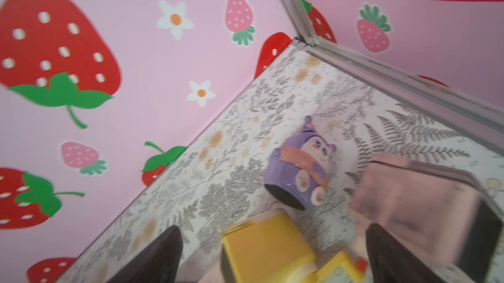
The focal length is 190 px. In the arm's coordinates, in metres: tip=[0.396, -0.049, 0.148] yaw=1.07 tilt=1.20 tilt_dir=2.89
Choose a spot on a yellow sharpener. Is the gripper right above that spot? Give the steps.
Yellow sharpener: at (267, 259)
Where the gripper would land: (351, 264)
Offset right in the image ≈ -0.060 m
Offset up in the image ≈ 0.001 m
Image right, in the arm's axes = (cos(yaw), sin(yaw)) = (cos(1.07), sin(1.07)) = (0.480, 0.877)
Image up, in the arm's axes = (-sin(yaw), cos(yaw)) = (-0.877, 0.480)
Move = offset right × image right + offset up × image up = -0.060 × (0.480, 0.877) + 0.001 × (-0.877, 0.480) = (-0.030, -0.052) m
New position = tip + move = (0.396, -0.049) + (-0.030, -0.052) = (0.366, -0.101) m
Distance to move = √((-0.030)² + (-0.052)²) = 0.060 m
Lined up (within 0.02 m)? 0.060 ≥ 0.02, so no
